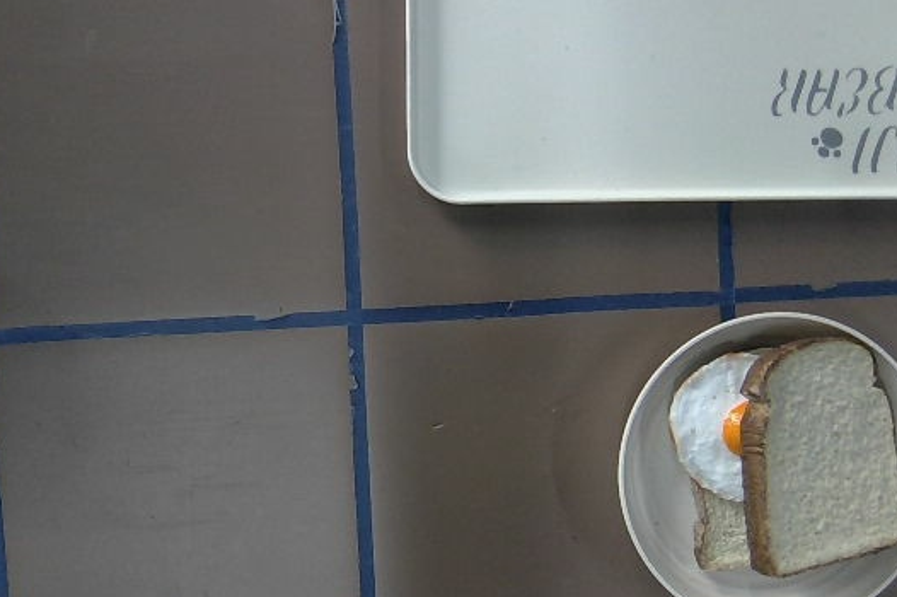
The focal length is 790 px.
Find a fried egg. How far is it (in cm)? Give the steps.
Pixel: (708, 408)
Edge pixels: (702, 486), (716, 359)
Apparent size = sqrt((716 - 702)**2 + (486 - 359)**2) = 128 px
True size ~ 8.0 cm
Depth = focal length * true size / apparent size = 790 * 8.0 / 128 = 49.4 cm
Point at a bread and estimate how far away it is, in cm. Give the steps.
Pixel: (817, 439)
Edge pixels: (798, 342), (832, 561)
Apparent size = sqrt((832 - 798)**2 + (561 - 342)**2) = 222 px
True size ~ 13.6 cm
Depth = focal length * true size / apparent size = 790 * 13.6 / 222 = 48.4 cm
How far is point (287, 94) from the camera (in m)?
0.505
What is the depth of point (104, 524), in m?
0.518
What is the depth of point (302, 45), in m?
0.503
